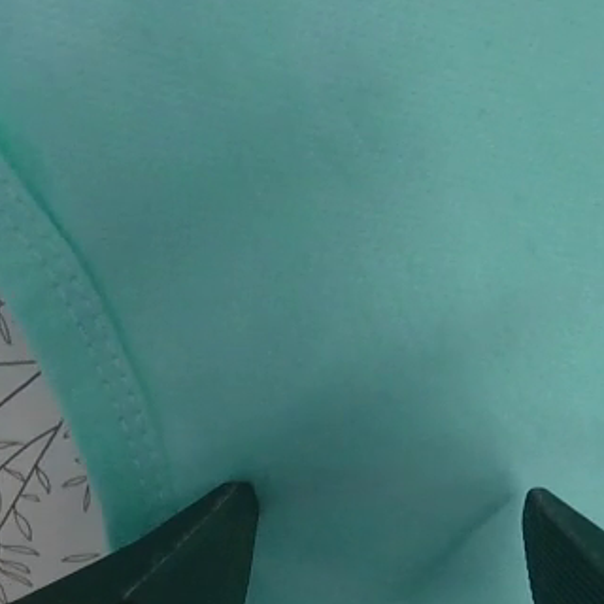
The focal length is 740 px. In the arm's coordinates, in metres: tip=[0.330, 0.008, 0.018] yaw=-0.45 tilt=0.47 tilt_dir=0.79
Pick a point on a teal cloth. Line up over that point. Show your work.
Teal cloth: pixel (401, 242)
Going straight down, the gripper lands at: (379, 489)
Offset right in the picture ≈ 0.005 m
Offset up in the picture ≈ 0.050 m
Picture right, in the arm's axes = (cos(yaw), sin(yaw)) = (cos(-0.45), sin(-0.45)) = (0.900, -0.435)
Picture up, in the arm's axes = (-sin(yaw), cos(yaw)) = (0.435, 0.900)
Move = offset right × picture right + offset up × picture up = 0.005 × (0.900, -0.435) + 0.050 × (0.435, 0.900) = (0.026, 0.043) m
New position = tip + move = (0.330, 0.008) + (0.026, 0.043) = (0.356, 0.051) m
Length of the move = √(0.026² + 0.043²) = 0.050 m
Already lined up (within 0.02 m)? 0.050 ≥ 0.02, so no
